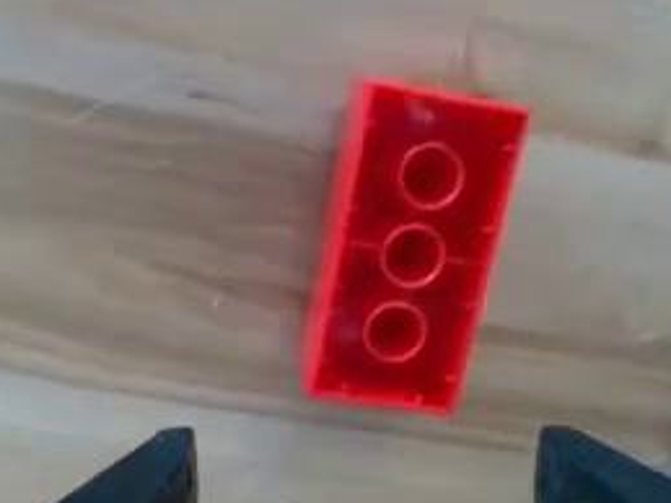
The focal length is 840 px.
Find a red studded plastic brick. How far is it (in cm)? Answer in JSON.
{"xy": [431, 143], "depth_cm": 16.0}
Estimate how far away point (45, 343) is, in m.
0.19
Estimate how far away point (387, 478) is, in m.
0.21
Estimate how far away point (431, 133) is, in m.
0.16
